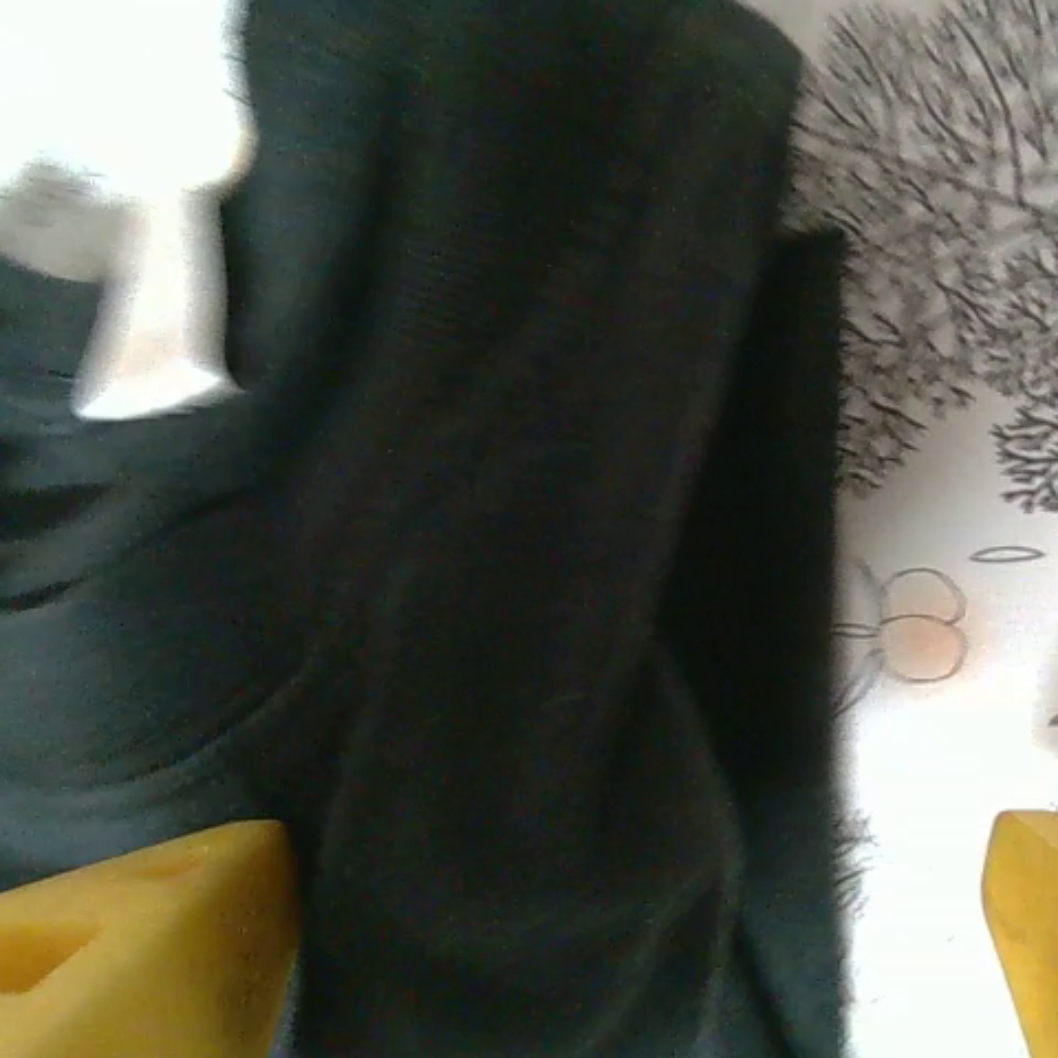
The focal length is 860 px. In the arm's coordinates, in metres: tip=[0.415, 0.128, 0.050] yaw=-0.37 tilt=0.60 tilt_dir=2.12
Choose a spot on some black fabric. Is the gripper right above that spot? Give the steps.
Black fabric: pixel (466, 605)
Where the gripper would land: (669, 833)
Error right in the picture ≈ -0.020 m
Error up in the picture ≈ 0.028 m
Picture right, in the arm's axes = (cos(yaw), sin(yaw)) = (cos(-0.37), sin(-0.37)) = (0.932, -0.362)
Picture up, in the arm's axes = (-sin(yaw), cos(yaw)) = (0.362, 0.932)
Move = error right × picture right + error up × picture up = -0.020 × (0.932, -0.362) + 0.028 × (0.362, 0.932) = (-0.009, 0.033) m
New position = tip + move = (0.415, 0.128) + (-0.009, 0.033) = (0.406, 0.161) m
Length of the move = √((-0.009)² + 0.033²) = 0.034 m
Lined up (within 0.02 m)? 0.034 ≥ 0.02, so no
